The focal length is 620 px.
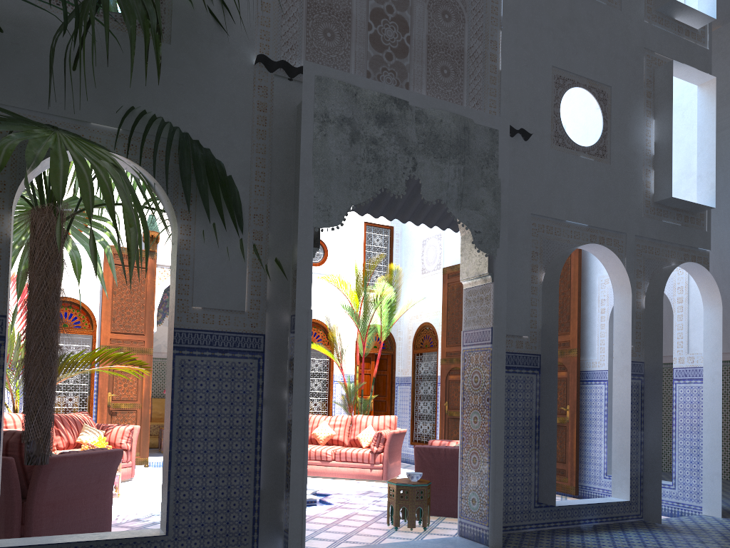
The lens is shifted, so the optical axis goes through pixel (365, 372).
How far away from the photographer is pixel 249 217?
10.2 feet

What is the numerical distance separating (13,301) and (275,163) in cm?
481

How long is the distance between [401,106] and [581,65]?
5.73 ft

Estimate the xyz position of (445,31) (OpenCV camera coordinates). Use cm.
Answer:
(48, -201, 369)

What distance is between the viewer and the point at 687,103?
5.00m

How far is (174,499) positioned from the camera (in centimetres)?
292

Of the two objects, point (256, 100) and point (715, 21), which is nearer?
point (256, 100)

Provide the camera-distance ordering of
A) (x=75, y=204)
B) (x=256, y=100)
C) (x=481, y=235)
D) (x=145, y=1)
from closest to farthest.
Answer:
(x=145, y=1), (x=256, y=100), (x=481, y=235), (x=75, y=204)

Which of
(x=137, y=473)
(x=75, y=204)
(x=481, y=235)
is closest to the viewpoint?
(x=481, y=235)

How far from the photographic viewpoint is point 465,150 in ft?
11.0

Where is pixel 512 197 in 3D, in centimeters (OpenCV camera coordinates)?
(92, -109, 389)

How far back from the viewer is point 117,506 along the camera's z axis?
15.9 ft

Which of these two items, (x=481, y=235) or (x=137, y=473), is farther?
(x=137, y=473)

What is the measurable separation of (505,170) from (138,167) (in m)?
1.95

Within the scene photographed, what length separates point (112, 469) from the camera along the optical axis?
3.67 metres

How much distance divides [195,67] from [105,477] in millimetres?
2279

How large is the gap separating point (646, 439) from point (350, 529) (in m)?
2.15

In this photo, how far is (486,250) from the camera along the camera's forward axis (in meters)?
3.43

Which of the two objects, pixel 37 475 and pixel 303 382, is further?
pixel 37 475

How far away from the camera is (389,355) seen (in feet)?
29.0

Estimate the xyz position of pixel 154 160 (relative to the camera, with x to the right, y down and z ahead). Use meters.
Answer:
(-0.94, -0.95, 2.80)

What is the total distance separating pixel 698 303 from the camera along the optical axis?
484cm

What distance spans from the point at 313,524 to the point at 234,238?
214cm
